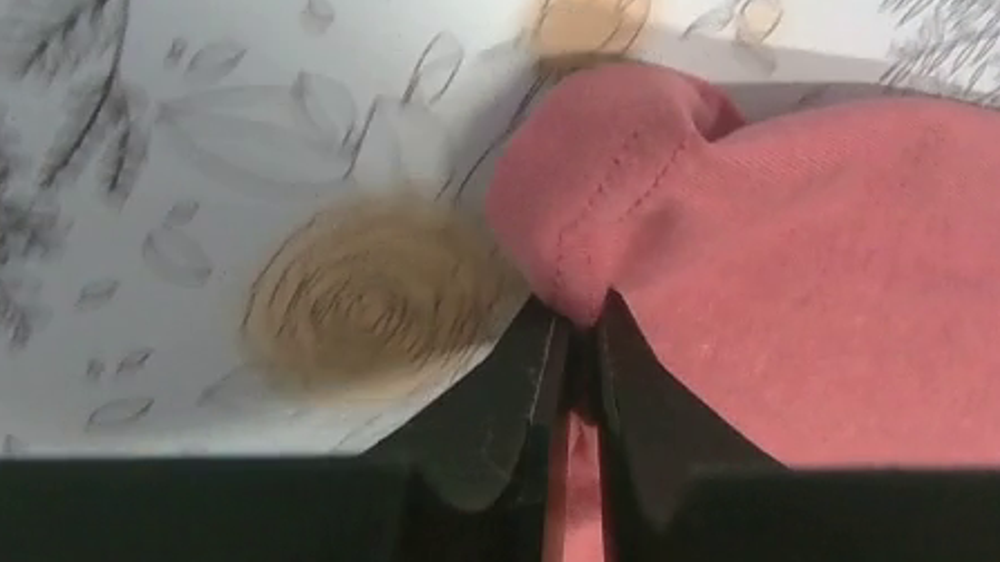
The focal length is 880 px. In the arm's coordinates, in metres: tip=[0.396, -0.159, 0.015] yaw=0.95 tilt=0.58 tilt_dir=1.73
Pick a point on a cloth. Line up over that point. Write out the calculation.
Cloth: pixel (887, 281)
Going straight down, the gripper lands at: (568, 297)
Error right in the picture ≈ 0.066 m
Error up in the picture ≈ -0.010 m
Picture right, in the arm's axes = (cos(yaw), sin(yaw)) = (cos(0.95), sin(0.95)) = (0.582, 0.813)
Picture up, in the arm's axes = (-sin(yaw), cos(yaw)) = (-0.813, 0.582)
Move = error right · picture right + error up · picture up = 0.066 · (0.582, 0.813) + (-0.010) · (-0.813, 0.582) = (0.047, 0.048) m
Goal = tip + move = (0.396, -0.159) + (0.047, 0.048) = (0.443, -0.111) m
Length of the move = √(0.047² + 0.048²) = 0.067 m
Lined up before moving (within 0.02 m)? 0.067 ≥ 0.02, so no
